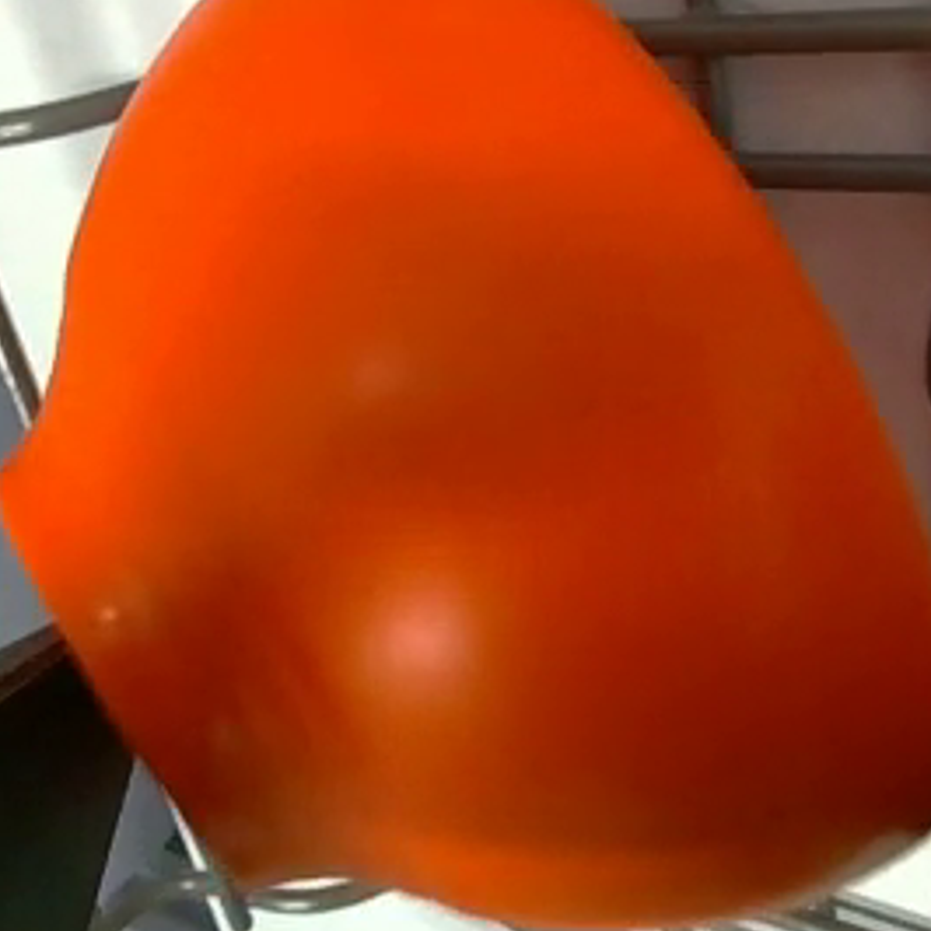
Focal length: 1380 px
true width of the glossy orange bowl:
67 millimetres.
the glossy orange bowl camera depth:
99 millimetres.
